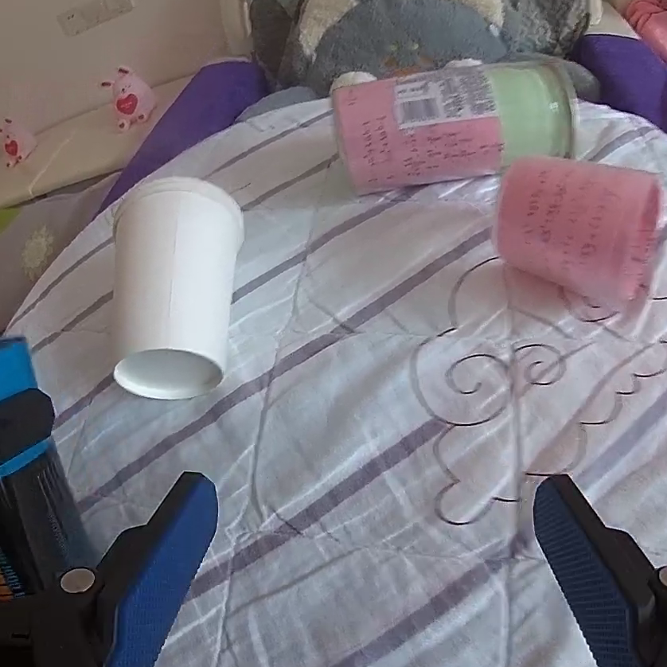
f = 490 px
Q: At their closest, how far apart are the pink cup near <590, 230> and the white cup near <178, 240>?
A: 0.123 m
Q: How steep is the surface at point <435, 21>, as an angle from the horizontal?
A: 51 degrees
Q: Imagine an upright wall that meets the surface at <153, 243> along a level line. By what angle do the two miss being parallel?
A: 73 degrees
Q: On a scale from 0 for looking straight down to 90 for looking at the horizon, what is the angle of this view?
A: 39 degrees
